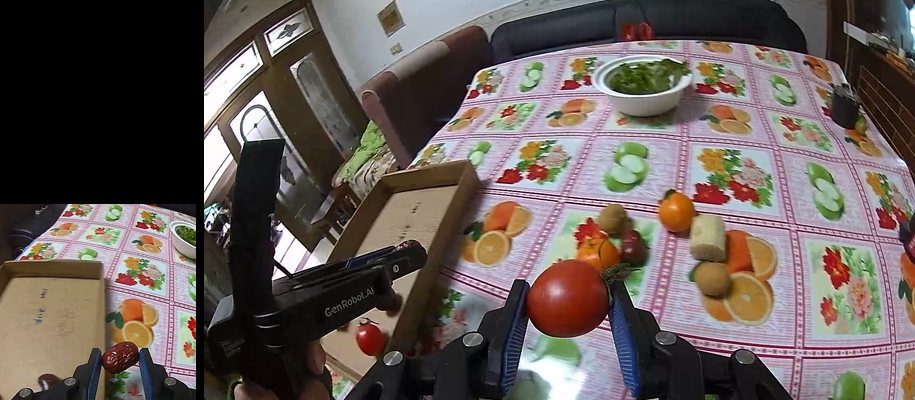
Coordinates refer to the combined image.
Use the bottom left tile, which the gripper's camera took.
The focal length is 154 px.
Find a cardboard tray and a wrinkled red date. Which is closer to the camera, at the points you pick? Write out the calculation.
Cardboard tray: pixel (53, 267), depth ≈ 24.8 cm
Wrinkled red date: pixel (119, 359), depth ≈ 11.1 cm
Depths: 11.1 < 24.8
Closer to the camera: wrinkled red date
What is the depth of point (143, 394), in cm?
16.9
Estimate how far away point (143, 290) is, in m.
0.273
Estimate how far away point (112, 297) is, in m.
0.256
